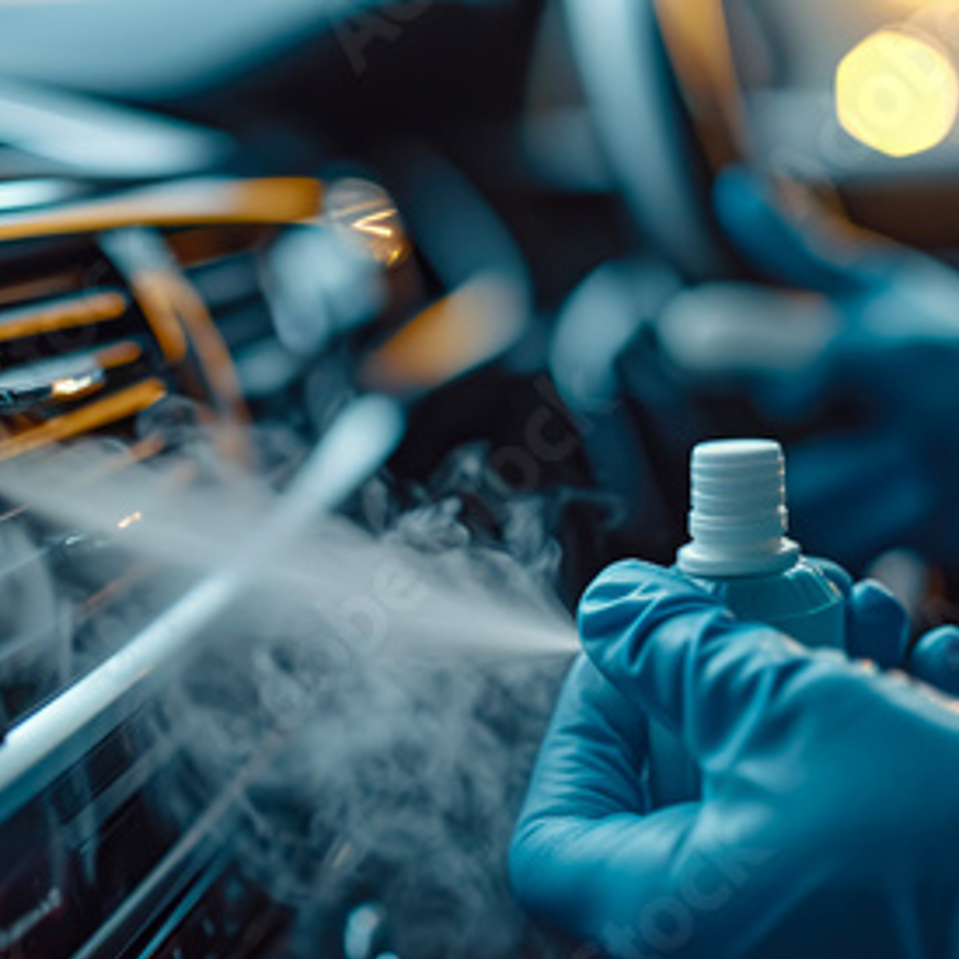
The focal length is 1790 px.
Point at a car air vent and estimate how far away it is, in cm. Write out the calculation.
Position in the image: (19, 402)
Edge pixels: (12, 249), (47, 695)
Apparent size = √((47 - 12)² + (695 - 249)²) = 447 px
True size ≈ 9.8 cm
Distance from the camera = focal length × true size / apparent size = 1790 × 9.8 / 447 = 39.2 cm
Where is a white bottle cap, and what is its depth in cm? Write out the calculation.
Position in the image: (737, 510)
Edge pixels: (734, 573), (744, 441)
Apparent size = √((744 - 734)² + (573 - 441)²) = 132 px
True size ≈ 2.6 cm
Distance from the camera = focal length × true size / apparent size = 1790 × 2.6 / 132 = 35.3 cm
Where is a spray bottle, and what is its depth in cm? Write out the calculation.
Position in the image: (744, 573)
Edge pixels: (695, 796), (768, 441)
Apparent size = √((768 - 695)² + (796 - 441)²) = 362 px
True size ≈ 7.1 cm
Distance from the camera = focal length × true size / apparent size = 1790 × 7.1 / 362 = 35.1 cm
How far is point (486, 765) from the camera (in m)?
0.488
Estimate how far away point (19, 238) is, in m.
0.420
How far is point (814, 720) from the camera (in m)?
0.325
